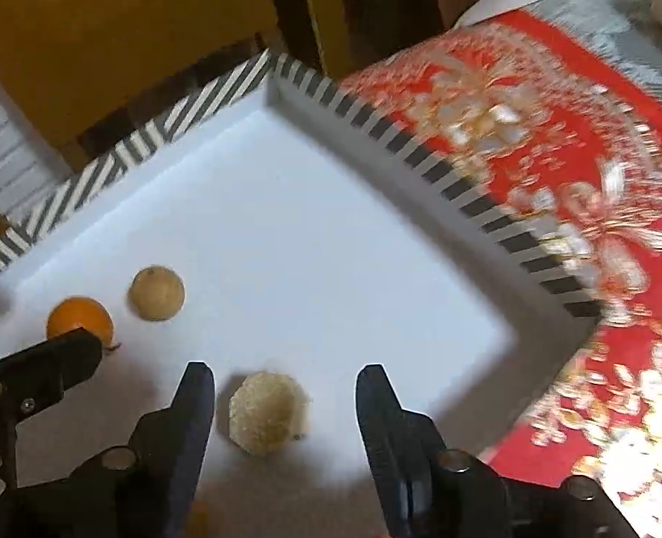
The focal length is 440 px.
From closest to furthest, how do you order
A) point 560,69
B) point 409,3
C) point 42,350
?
1. point 42,350
2. point 560,69
3. point 409,3

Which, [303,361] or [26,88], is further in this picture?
[26,88]

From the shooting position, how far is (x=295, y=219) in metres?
0.22

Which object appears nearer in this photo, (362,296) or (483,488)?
(483,488)

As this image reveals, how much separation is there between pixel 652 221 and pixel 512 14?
0.669 ft

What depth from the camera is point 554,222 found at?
7.84 inches

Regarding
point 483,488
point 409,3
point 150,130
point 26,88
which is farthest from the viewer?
point 409,3

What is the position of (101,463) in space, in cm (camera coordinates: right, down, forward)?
(-4.3, 3.8, 7.0)

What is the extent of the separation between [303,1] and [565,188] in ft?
1.98

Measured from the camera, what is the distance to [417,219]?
0.21 metres

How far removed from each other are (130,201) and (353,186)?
0.13 meters

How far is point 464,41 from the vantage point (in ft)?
0.91

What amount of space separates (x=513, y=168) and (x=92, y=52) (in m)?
0.51

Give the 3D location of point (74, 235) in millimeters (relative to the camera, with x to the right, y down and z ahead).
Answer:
(-153, -20, 233)

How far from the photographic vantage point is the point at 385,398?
10.4 cm

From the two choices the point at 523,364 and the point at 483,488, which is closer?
the point at 483,488

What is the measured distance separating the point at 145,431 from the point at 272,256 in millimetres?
132

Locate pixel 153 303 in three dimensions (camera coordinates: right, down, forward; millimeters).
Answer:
(-79, 16, 186)

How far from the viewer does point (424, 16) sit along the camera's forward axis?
65.0 centimetres

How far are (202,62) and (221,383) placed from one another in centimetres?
64.8

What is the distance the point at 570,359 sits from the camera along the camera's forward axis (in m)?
0.14

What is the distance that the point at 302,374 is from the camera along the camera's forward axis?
0.18 metres

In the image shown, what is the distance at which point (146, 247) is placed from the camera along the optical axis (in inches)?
8.82
